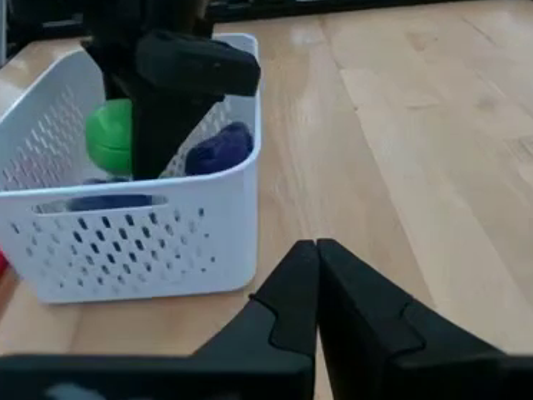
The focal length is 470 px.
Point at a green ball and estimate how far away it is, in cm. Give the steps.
Position in the image: (109, 125)
Opposite edges: (108, 101), (108, 172)
Size in the image = 172 - 101 = 71 px
Actual size ≈ 4.4 cm
Distance = focal length · actual size / size in the image = 470 · 4.4 / 71 = 29.1 cm
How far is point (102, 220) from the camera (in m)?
0.214
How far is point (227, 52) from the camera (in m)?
0.228
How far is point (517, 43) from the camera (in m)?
0.495
